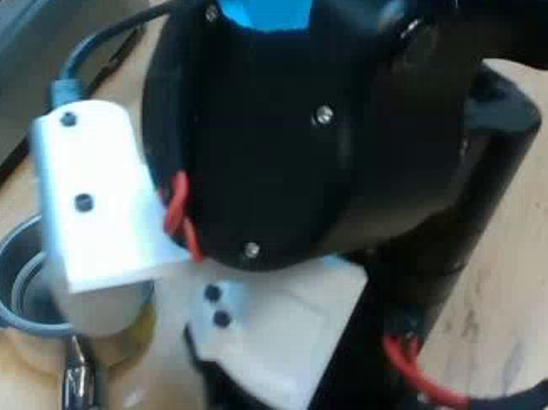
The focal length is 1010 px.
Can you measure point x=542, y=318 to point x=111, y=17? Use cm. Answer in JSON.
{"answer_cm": 23.4}
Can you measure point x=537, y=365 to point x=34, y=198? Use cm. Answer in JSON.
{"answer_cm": 22.5}
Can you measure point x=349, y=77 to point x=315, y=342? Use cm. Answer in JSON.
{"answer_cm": 9.0}
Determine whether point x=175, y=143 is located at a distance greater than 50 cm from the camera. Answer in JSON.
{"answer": false}
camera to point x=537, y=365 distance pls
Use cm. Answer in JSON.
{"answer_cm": 40.9}
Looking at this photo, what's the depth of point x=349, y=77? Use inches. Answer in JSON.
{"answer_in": 7.4}
